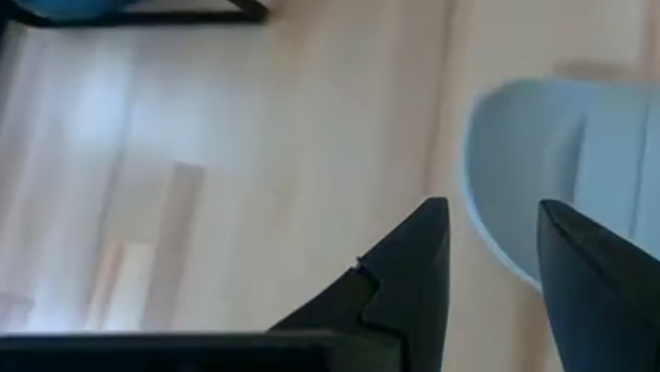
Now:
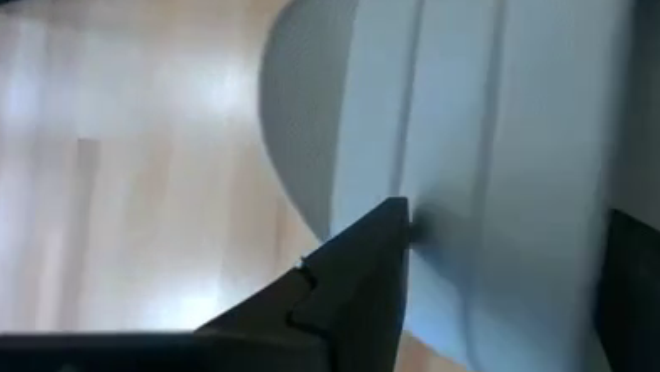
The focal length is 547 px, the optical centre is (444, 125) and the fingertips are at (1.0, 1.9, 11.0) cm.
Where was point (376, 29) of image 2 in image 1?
[609, 138]
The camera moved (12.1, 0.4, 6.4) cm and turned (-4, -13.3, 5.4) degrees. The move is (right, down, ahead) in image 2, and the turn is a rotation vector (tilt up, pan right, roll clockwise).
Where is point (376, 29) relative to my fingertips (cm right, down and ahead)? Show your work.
In image 1: (609, 138)
Lens distortion: small
Corrected for the turn = (609, 138) rotated by (4, 13.3, -5.4) degrees = (760, 75)
Shift in x = 760 - 376 = 384 px
Pixels from centre = 760 - 444 = 316 px
Depth = (focal length × move right - pixels from centre × move ahead) / shift = (547 × 12.1 - 316 × 6.4) / 384 = (6618.7 - 2022.4) / 384 = 4596.3 / 384 = 12.0 cm
Right of the camera = (x - centre x) × depth / focal length = (376 - 444) × 12.0 / 547 = -1.5 cm
Down from the camera = (y - centre y) × depth / focal length = (29 - 125) × 12.0 / 547 = -2.1 cm
From the fingertips = (right, down, depth) - fingertips = (-1.5, -2.1, 12.0) - (1.0, 1.9, 11.0) = (-2.5, -4.0, 1.0) cm
Would the fingertips close on that exact spot? no
